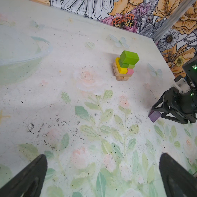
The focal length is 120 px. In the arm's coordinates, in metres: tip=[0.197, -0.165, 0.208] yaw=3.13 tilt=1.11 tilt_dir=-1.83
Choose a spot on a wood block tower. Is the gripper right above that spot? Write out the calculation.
Wood block tower: pixel (125, 66)
Spot straight below the gripper: (61, 172)
Error right in the picture ≈ 0.161 m
Error up in the picture ≈ 0.309 m
Picture right, in the arm's axes = (cos(yaw), sin(yaw)) = (cos(3.13), sin(3.13)) = (-1.000, 0.012)
Picture up, in the arm's axes = (-sin(yaw), cos(yaw)) = (-0.012, -1.000)
Move = error right * picture right + error up * picture up = 0.161 * (-1.000, 0.012) + 0.309 * (-0.012, -1.000) = (-0.165, -0.307) m
Target = tip + move = (0.197, -0.165) + (-0.165, -0.307) = (0.032, -0.472) m
Length of the move = sqrt((-0.165)^2 + (-0.307)^2) = 0.349 m
Lined up (within 0.02 m)? 0.349 >= 0.02, so no
